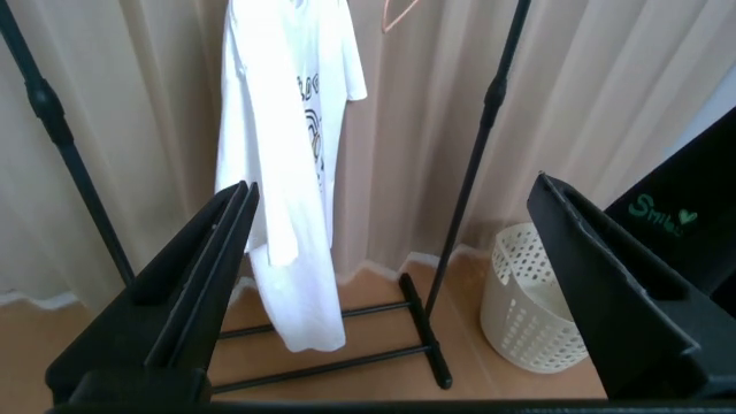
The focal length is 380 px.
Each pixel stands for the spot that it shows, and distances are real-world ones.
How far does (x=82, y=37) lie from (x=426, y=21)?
676 mm

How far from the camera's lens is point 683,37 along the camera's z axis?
103.4cm

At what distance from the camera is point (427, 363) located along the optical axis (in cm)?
113.4

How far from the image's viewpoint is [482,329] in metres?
1.212

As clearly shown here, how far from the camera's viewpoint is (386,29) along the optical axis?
825 millimetres

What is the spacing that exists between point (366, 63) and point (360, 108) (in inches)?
4.29

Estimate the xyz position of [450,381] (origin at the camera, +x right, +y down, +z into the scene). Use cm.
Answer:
(24.6, 50.1, 107.3)

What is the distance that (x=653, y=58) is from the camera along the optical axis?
3.466 feet

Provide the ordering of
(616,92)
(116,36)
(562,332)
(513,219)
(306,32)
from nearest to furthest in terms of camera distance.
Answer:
(306,32) < (116,36) < (562,332) < (616,92) < (513,219)

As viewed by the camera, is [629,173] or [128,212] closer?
[128,212]

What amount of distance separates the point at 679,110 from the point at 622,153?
20.4cm

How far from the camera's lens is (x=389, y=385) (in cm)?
107.4

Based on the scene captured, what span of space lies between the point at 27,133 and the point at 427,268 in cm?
121.2

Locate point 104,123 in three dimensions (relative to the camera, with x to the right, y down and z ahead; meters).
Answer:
(-0.560, -0.179, 0.804)

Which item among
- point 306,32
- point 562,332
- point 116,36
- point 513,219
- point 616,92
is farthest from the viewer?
point 513,219

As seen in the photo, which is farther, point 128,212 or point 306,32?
point 128,212

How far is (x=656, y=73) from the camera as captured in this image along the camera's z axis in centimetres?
110.1

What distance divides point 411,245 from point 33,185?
1087mm

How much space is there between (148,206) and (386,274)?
2.647 ft

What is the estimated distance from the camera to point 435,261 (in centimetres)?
144.0

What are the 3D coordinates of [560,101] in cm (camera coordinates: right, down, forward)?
(56.3, -30.1, 107.5)

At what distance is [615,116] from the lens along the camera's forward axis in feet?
3.875

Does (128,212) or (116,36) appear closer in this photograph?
(116,36)
